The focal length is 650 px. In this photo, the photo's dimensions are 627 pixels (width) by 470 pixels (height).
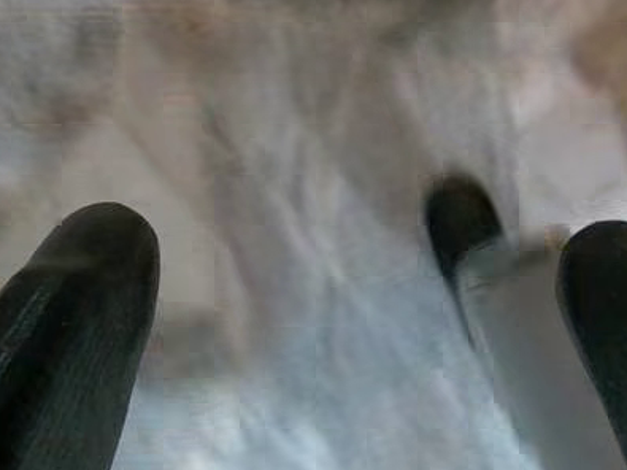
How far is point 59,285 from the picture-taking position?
0.247 feet

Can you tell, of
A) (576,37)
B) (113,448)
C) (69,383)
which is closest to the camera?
(69,383)

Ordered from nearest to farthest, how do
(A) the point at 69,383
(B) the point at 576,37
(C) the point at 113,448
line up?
(A) the point at 69,383
(C) the point at 113,448
(B) the point at 576,37

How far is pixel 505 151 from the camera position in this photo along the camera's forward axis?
61.5 centimetres

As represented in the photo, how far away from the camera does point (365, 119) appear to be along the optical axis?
623mm

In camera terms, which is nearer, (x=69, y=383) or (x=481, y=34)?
(x=69, y=383)

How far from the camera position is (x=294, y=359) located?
2.146 feet

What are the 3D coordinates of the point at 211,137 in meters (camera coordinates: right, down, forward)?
(-0.101, -0.097, 0.643)

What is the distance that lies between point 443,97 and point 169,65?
272 mm

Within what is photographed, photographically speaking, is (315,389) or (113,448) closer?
(113,448)

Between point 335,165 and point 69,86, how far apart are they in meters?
0.283

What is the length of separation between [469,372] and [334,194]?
216mm

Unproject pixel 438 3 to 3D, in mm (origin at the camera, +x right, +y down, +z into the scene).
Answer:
(120, -221, 606)

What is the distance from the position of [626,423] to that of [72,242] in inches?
3.13

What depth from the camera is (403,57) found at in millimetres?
614

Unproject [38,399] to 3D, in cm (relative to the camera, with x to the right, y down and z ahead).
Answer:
(-2.6, 1.5, 6.2)

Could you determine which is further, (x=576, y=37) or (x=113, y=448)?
(x=576, y=37)

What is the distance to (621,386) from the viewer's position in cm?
8.9

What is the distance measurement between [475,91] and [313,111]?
15.6 centimetres

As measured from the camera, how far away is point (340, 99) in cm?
62.4

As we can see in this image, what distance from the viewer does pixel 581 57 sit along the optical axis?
600mm

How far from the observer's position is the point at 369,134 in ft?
2.049

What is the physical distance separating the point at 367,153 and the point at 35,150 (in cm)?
34.1
